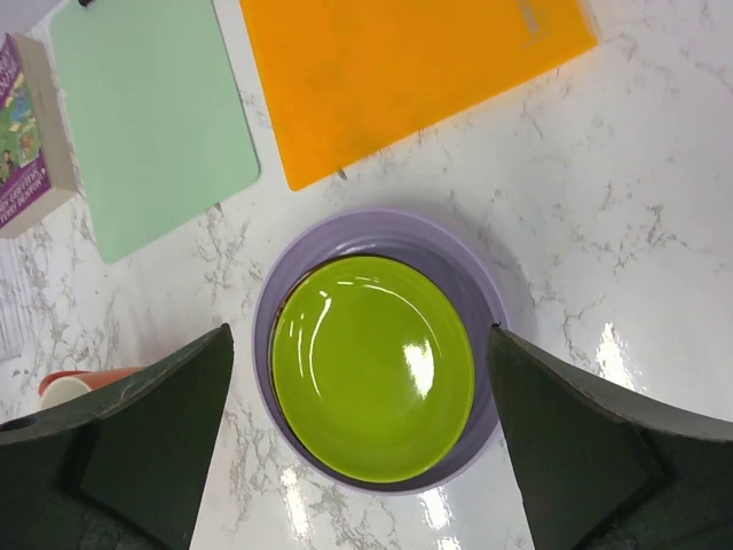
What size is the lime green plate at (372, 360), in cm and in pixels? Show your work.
Actual span ~ 15.2 cm
Edges: (372, 257), (372, 481)
Span in pixels = 481 - 257 = 224 px
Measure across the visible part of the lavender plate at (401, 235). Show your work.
Actual span ~ 19.4 cm
Edges: (360, 488), (396, 210)
Span in pixels = sqrt((396 - 360)**2 + (488 - 210)**2) = 280 px
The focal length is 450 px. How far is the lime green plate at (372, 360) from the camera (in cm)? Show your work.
Depth = focal length * actual span / span in pixels = 450 * 15.2 / 224 = 30.5 cm
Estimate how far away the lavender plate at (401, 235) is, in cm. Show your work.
Depth = focal length * actual span / span in pixels = 450 * 19.4 / 280 = 31.2 cm
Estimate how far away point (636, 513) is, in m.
0.069
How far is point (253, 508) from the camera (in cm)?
38.3
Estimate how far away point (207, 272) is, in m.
0.410
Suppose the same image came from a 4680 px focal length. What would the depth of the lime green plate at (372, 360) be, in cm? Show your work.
Depth = focal length * actual span / span in pixels = 4680 * 15.2 / 224 = 317.6 cm
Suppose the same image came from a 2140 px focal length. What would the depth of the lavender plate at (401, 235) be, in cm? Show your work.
Depth = focal length * actual span / span in pixels = 2140 * 19.4 / 280 = 148.3 cm
